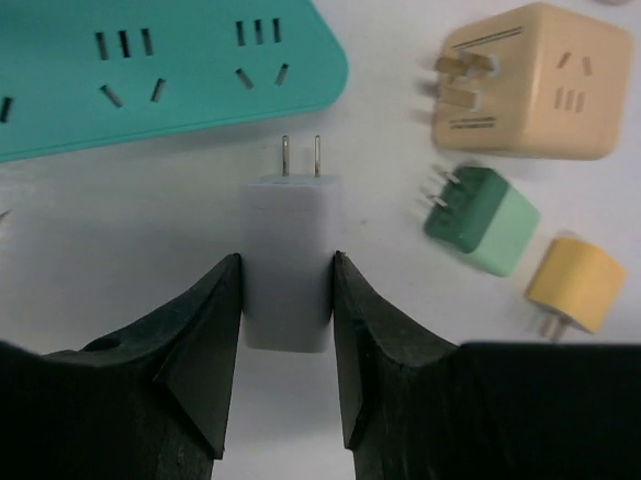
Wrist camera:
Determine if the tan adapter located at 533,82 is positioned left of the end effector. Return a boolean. False
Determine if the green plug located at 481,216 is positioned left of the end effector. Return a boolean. False
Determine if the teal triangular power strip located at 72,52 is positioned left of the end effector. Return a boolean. True
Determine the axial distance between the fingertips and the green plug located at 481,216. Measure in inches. Approx. 1.8 in
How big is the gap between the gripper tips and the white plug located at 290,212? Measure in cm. Approx. 2.5 cm
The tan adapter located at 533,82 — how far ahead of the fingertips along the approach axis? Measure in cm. Approx. 6.3 cm
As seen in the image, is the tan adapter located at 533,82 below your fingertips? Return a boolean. False
